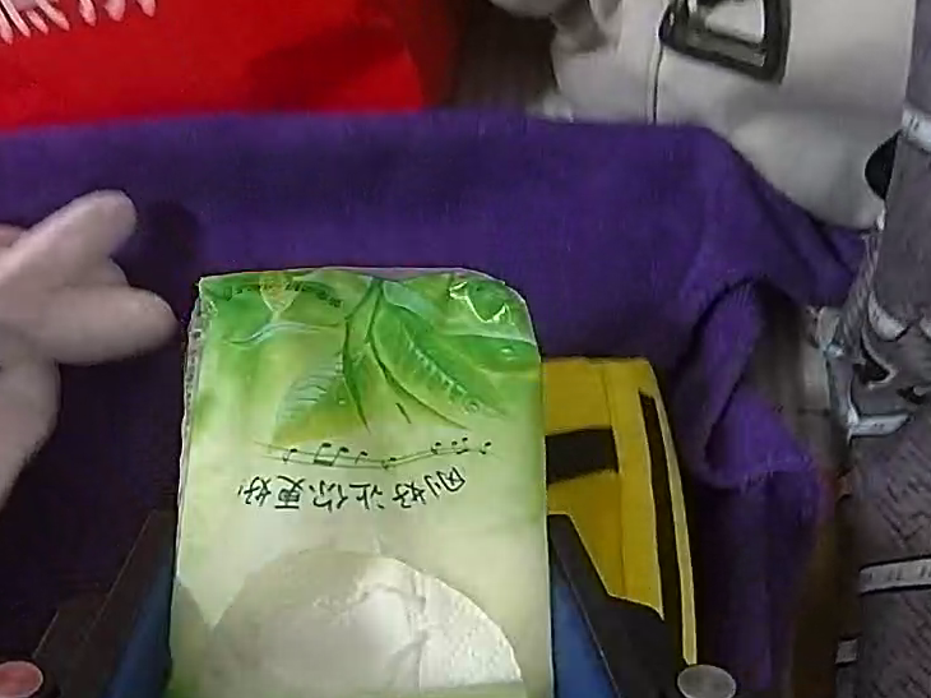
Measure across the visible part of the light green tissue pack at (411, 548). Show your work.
Physical size ≈ 5.0 cm
Opposite edges: (177, 548), (546, 548)
Apparent size = 546 - 177 = 369 px
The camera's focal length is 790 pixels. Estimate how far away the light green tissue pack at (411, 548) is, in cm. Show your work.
Distance = focal length · physical size / apparent size = 790 · 5.0 / 369 = 10.7 cm
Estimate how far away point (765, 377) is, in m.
0.192
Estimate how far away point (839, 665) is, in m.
0.146
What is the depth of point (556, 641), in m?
0.095
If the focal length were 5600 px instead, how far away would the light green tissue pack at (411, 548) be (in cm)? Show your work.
Distance = focal length · physical size / apparent size = 5600 · 5.0 / 369 = 75.9 cm
